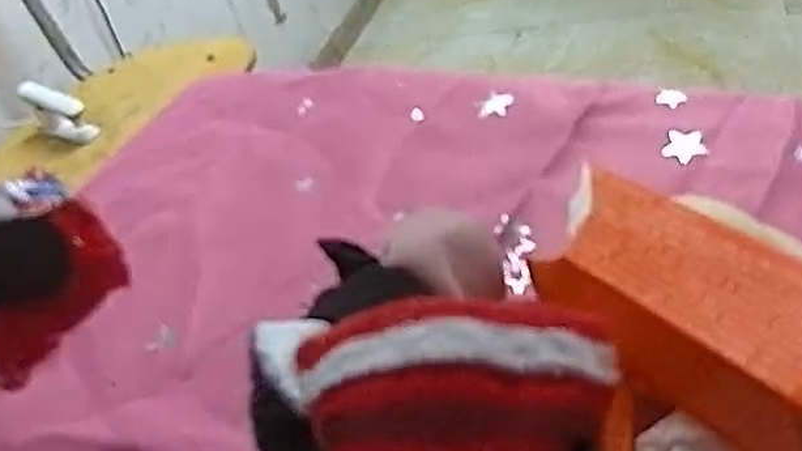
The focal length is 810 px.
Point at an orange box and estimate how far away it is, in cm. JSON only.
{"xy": [732, 330], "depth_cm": 14.0}
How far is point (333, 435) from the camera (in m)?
0.106
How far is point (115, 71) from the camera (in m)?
1.045
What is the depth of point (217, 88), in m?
0.377
